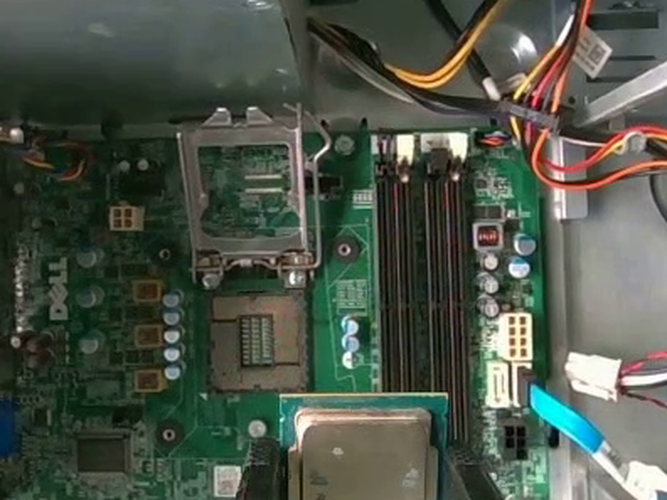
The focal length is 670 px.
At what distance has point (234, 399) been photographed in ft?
0.915

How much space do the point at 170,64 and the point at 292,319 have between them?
12.1 centimetres

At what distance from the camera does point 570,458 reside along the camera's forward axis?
0.284 metres

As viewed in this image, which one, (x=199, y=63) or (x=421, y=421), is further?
(x=199, y=63)

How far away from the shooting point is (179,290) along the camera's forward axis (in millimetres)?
276

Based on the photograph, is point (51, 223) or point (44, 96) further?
point (51, 223)

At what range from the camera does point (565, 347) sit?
0.934 ft

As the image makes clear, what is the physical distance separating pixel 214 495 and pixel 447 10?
0.744 ft

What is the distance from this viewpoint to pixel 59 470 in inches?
11.04

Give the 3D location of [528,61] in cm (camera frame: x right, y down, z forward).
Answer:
(8.4, -8.1, 28.4)

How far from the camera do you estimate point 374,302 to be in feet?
0.909

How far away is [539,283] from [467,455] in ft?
0.473

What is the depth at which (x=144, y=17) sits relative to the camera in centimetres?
15.4

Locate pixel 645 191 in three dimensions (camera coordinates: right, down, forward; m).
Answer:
(0.134, -0.025, 0.287)

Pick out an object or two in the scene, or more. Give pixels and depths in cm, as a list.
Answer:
- socket (253, 342): 27.7 cm
- cpu (362, 470): 15.1 cm

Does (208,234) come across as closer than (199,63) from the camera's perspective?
No

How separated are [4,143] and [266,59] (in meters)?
0.138

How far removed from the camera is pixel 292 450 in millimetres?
150
